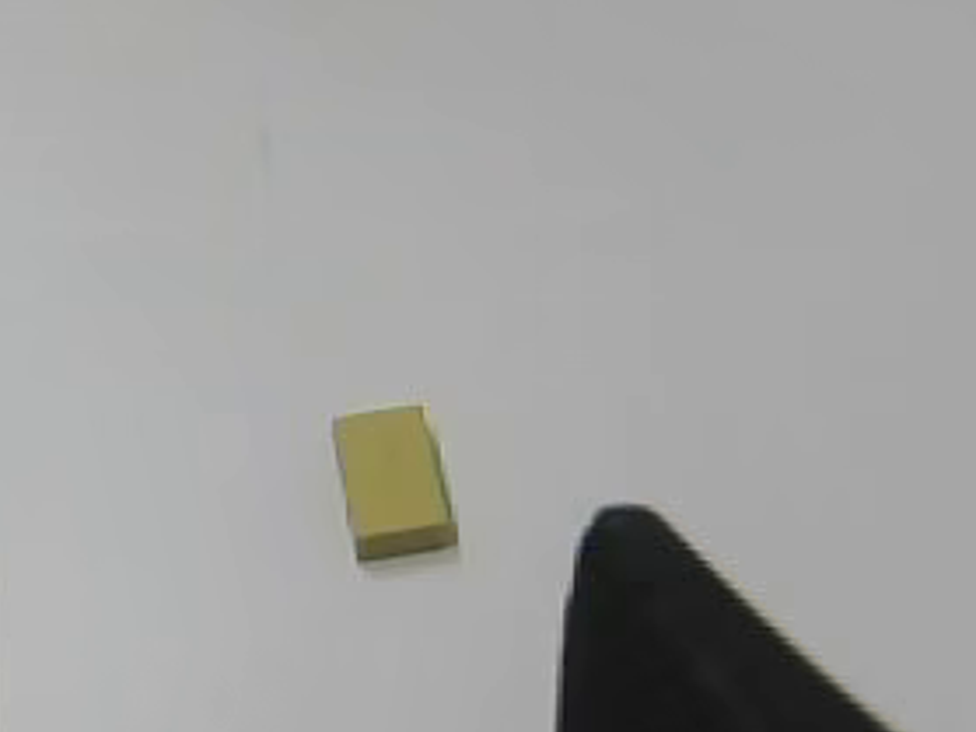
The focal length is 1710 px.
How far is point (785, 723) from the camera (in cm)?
9.0
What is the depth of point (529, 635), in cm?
36.0
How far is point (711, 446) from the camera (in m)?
0.385
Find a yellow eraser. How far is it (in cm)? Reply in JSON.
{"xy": [386, 453], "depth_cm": 37.5}
